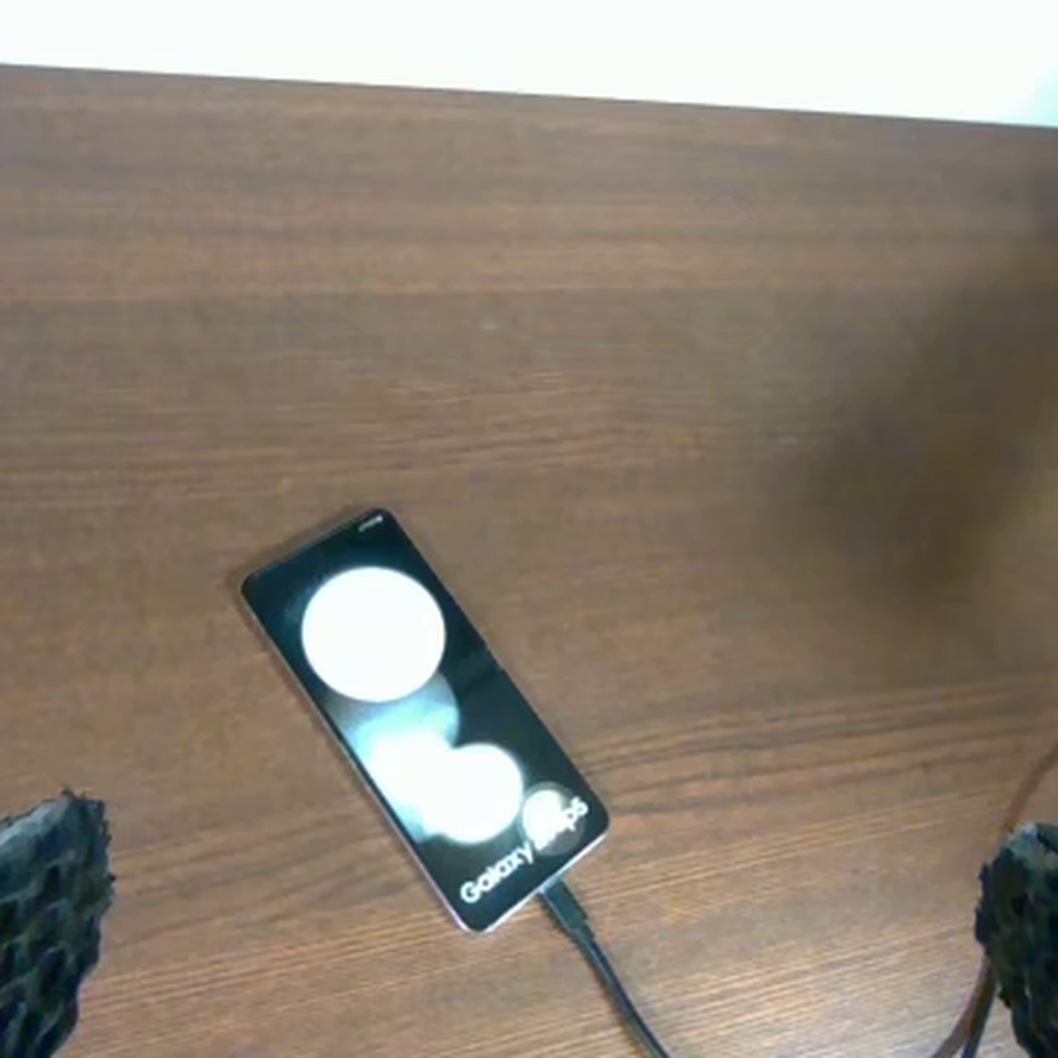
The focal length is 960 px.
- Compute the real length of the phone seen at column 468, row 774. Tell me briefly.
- The overall length of the phone seen at column 468, row 774 works out to 165 millimetres.
